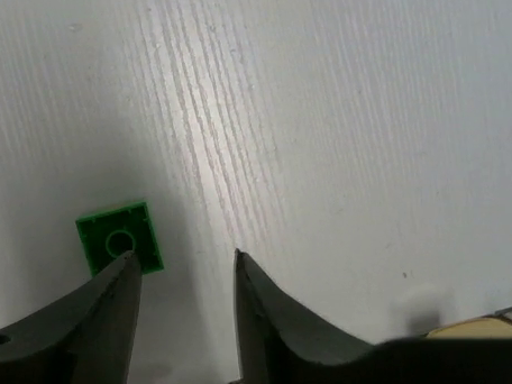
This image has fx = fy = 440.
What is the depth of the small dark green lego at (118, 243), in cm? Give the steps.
True size ≈ 3.1 cm
Edge pixels: (85, 252), (154, 235)
Size in pixels = √((154 − 85)² + (252 − 235)²) = 71 px
Distance = focal length × true size ÷ size in pixels = 440 × 3.1 ÷ 71 = 19.2 cm
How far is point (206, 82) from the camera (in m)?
0.21
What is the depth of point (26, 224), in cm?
20.9
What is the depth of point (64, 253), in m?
0.21
